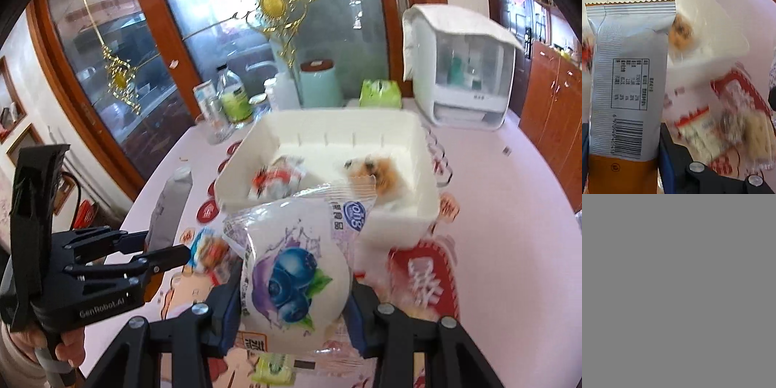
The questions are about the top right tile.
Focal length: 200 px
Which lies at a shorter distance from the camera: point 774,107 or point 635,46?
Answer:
Point 635,46
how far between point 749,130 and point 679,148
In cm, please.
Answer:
24 centimetres
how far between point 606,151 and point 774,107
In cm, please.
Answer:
11 centimetres
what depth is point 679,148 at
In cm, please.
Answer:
10 centimetres
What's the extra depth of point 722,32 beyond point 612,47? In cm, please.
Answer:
27 centimetres
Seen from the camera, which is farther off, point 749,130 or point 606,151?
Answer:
Point 749,130
